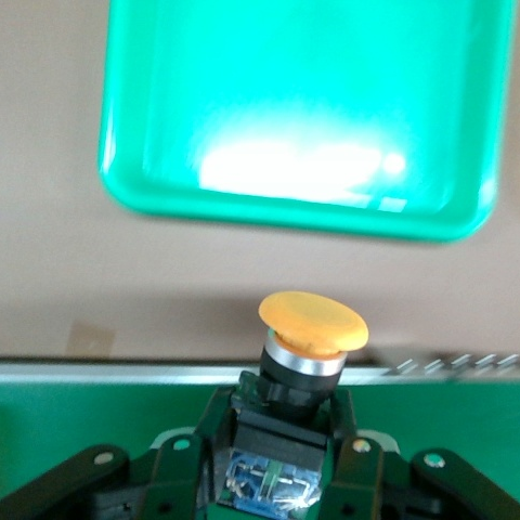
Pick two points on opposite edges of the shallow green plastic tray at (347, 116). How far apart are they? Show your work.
Physical size ≈ 25.4 cm
Edge pixels: (104, 91), (501, 122)
Apparent size = sqrt((501 - 104)^2 + (122 - 91)^2) = 398 px
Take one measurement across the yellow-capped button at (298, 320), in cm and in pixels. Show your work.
Physical size ≈ 4.0 cm
Edge pixels: (259, 308), (365, 343)
Apparent size = sqrt((365 - 259)^2 + (343 - 308)^2) = 112 px
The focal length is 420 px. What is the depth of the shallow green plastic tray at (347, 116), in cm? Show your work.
Depth = focal length * physical size / apparent size = 420 * 25.4 / 398 = 26.8 cm
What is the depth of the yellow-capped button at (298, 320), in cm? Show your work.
Depth = focal length * physical size / apparent size = 420 * 4.0 / 112 = 15.0 cm
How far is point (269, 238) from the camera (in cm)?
29.0
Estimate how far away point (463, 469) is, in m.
0.105
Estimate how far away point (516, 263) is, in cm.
30.3
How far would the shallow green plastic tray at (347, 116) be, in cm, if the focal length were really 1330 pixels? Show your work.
Depth = focal length * physical size / apparent size = 1330 * 25.4 / 398 = 84.9 cm
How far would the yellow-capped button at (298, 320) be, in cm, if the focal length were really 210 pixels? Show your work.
Depth = focal length * physical size / apparent size = 210 * 4.0 / 112 = 7.5 cm
